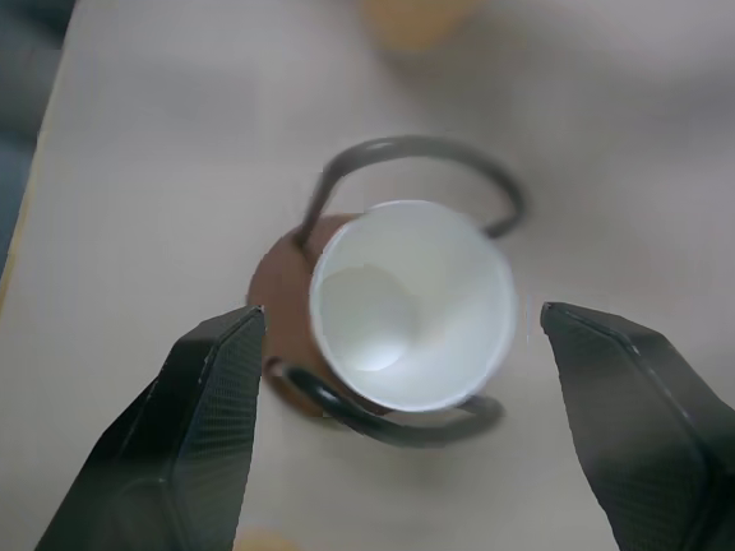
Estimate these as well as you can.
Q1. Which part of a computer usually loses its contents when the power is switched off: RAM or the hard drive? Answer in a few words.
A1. The RAM

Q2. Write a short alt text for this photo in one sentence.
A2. A white cup sits in a holder with dark curved arms, seen from above between two black gripper fingers.

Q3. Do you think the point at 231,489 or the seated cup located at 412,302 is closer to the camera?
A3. The point at 231,489.

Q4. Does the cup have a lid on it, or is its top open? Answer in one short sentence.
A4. The cup's top is open, with no lid on it.

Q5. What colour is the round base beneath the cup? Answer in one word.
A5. Brown

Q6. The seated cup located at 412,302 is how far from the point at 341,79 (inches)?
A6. ~5.2 inches.

